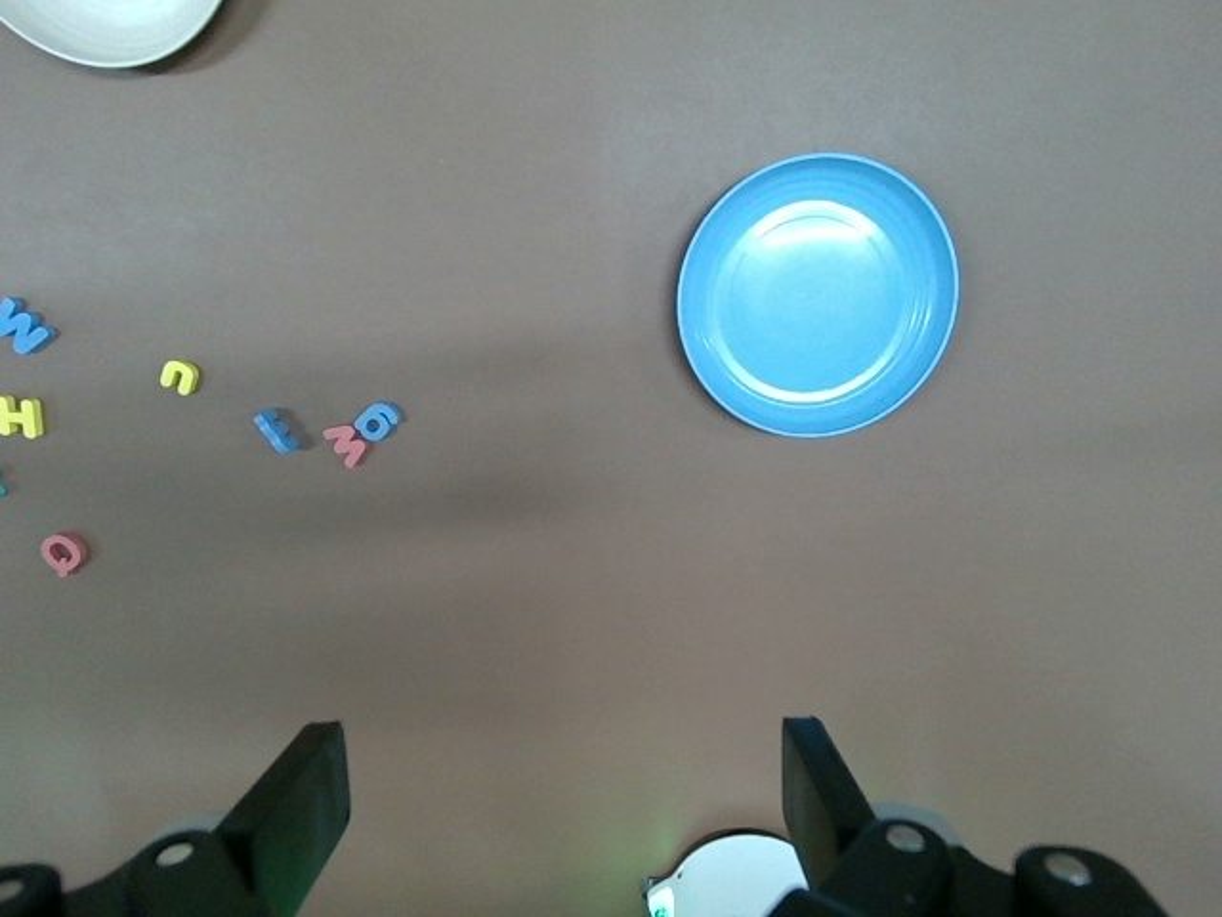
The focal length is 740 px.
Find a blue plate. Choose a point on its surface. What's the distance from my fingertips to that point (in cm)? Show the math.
Where the fingertips would meet: pixel (566, 730), depth ≈ 16.4 cm
Blue plate: pixel (821, 272), depth ≈ 53.4 cm
Forward = object depth - fingertip depth = 53.4 - 16.4 = 37.0 cm
Right of the fingertips ≈ 16.1 cm
Down from the fingertips ≈ -19.7 cm
Straight-line distance = √(forward² + right² + down²) = √(37.0² + 16.1² + (-19.7)²) = 44.9 cm
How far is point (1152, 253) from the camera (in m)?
0.527
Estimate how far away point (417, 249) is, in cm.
54.2
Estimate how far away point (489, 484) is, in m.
0.595
